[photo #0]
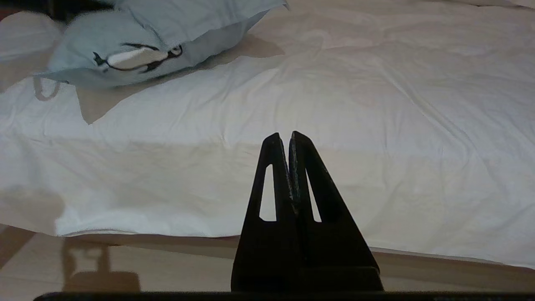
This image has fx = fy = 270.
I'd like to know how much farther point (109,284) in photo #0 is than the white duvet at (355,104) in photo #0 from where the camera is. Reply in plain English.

Around 0.357 metres, I think.

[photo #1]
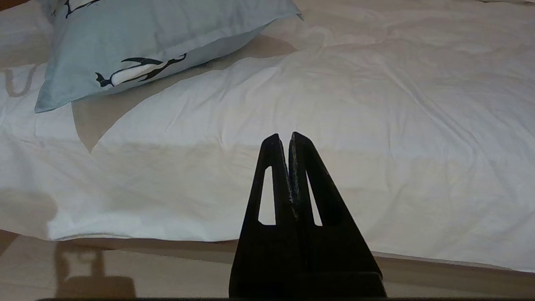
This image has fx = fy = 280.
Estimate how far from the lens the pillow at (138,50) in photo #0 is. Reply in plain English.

Looks like 0.364 metres.

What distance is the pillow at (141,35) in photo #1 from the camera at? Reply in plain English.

0.370 metres.

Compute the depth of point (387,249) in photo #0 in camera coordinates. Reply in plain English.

About 0.481 metres.

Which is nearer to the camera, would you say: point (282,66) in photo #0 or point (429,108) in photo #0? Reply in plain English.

Point (429,108) in photo #0 is nearer.

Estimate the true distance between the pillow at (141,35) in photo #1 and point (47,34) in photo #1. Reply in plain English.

Best guess: 0.373 metres.

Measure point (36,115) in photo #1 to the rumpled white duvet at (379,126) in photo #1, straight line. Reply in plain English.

Around 0.511 metres.

